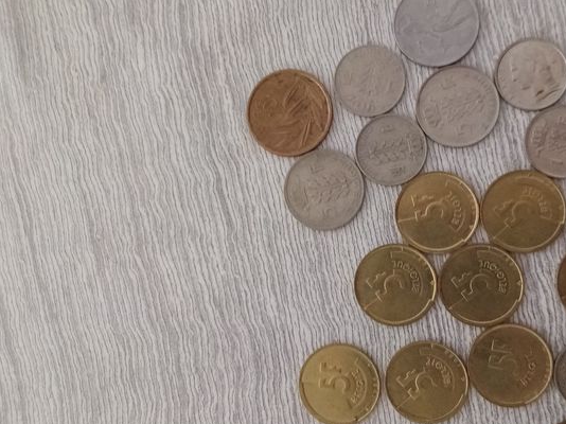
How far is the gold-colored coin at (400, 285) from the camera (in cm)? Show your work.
Opposite edges: (353, 284), (437, 284)
Actual span ≈ 2.5 cm
Span in pixels = 437 − 353 = 84 px
Focal length ≈ 800 px
Depth = focal length × actual span / span in pixels = 800 × 2.5 / 84 = 23.8 cm
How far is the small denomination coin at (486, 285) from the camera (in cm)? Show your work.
Opposite edges: (438, 285), (525, 285)
Actual span ≈ 2.6 cm
Span in pixels = 525 − 438 = 87 px
Depth = focal length × actual span / span in pixels = 800 × 2.6 / 87 = 23.9 cm
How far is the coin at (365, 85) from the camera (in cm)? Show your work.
Opposite edges: (369, 43), (369, 118)
Actual span ≈ 2.2 cm
Span in pixels = 118 − 43 = 75 px
Depth = focal length × actual span / span in pixels = 800 × 2.2 / 75 = 23.5 cm
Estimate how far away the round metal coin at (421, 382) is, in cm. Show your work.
Opposite edges: (384, 383), (469, 383)
Actual span ≈ 2.5 cm
Span in pixels = 469 − 384 = 85 px
Depth = focal length × actual span / span in pixels = 800 × 2.5 / 85 = 23.5 cm
